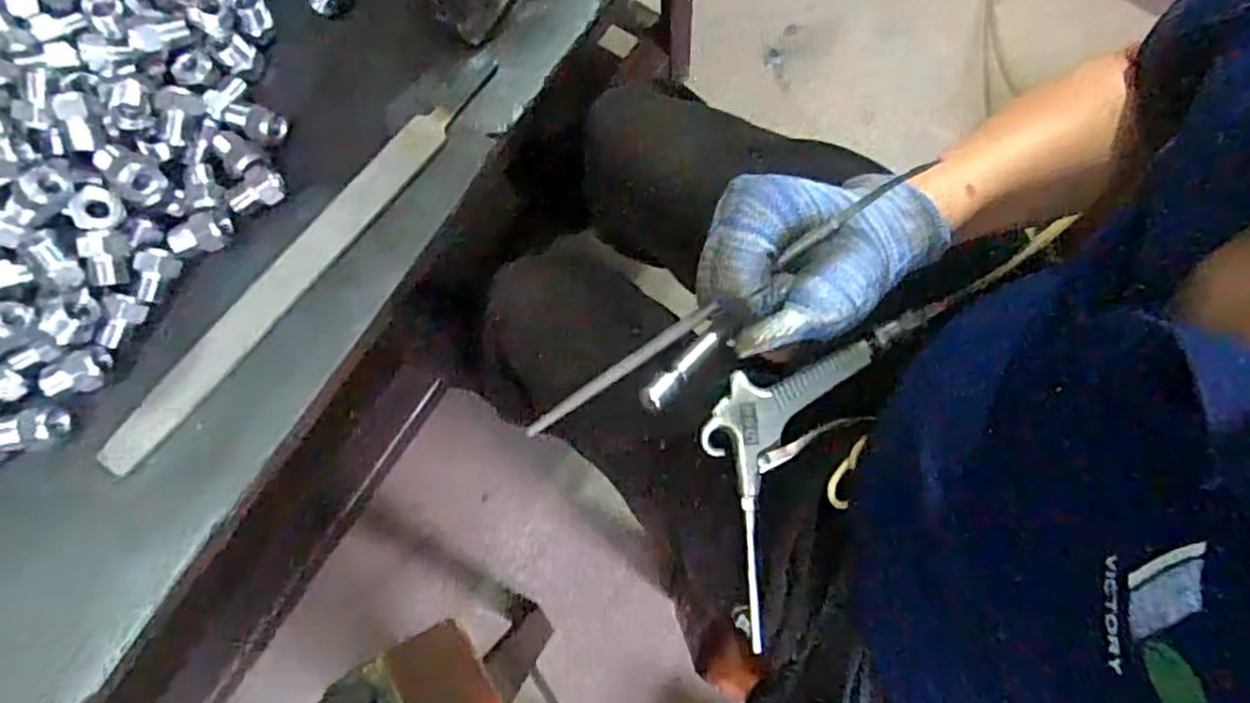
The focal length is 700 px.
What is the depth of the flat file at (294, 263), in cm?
39.4
